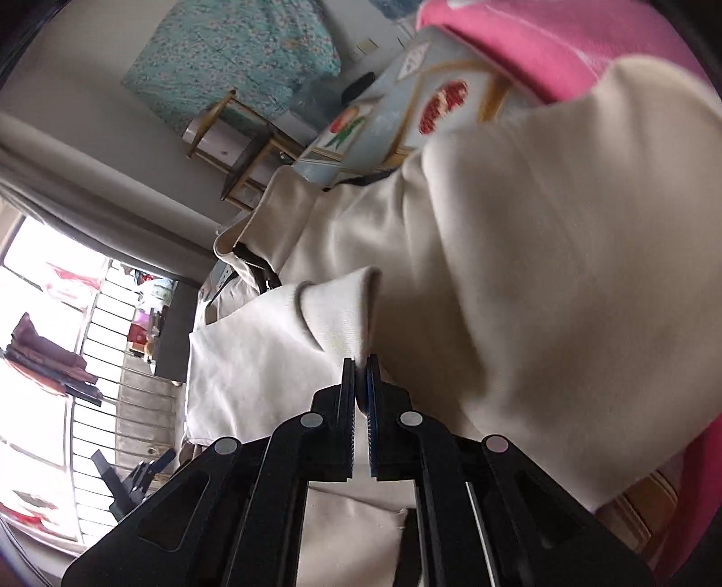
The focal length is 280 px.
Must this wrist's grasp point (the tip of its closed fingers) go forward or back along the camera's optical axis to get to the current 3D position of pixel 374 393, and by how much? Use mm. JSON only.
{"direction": "back", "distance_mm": 39}

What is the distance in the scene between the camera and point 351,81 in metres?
1.325

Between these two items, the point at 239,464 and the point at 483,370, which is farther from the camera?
the point at 483,370

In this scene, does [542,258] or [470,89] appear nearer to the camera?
[542,258]

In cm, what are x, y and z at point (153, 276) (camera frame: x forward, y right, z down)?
(131.4, -121.0, -13.3)

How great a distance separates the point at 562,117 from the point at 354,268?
0.611ft

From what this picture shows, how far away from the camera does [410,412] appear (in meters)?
0.079

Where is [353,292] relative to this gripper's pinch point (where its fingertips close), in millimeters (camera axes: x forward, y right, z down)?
(3, -3, -40)

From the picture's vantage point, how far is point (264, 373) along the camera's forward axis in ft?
0.774

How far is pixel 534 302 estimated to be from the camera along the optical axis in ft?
0.354

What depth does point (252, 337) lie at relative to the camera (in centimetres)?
25.9

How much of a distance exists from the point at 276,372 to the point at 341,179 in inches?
8.63

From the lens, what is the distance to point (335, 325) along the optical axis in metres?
0.138

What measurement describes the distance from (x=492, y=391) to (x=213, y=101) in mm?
2020

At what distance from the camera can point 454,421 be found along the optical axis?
11.9 centimetres

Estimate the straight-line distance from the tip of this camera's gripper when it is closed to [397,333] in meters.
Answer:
0.039

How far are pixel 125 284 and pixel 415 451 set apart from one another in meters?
2.979

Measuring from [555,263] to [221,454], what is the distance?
0.148 metres

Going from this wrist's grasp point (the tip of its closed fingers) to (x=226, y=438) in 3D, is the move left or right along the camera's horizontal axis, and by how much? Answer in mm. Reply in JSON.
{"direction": "left", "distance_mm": 39}

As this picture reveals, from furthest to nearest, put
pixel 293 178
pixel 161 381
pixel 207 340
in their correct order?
1. pixel 161 381
2. pixel 207 340
3. pixel 293 178

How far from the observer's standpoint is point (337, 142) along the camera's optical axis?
1.155 feet

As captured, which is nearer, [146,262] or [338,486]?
[338,486]

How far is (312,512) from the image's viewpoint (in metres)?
0.146

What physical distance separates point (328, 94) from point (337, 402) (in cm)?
174.0

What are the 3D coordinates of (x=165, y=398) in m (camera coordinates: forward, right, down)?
(2.044, -1.824, 0.946)

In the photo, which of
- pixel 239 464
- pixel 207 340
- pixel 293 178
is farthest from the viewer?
pixel 207 340

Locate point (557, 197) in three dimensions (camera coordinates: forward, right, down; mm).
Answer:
(109, 102, -52)
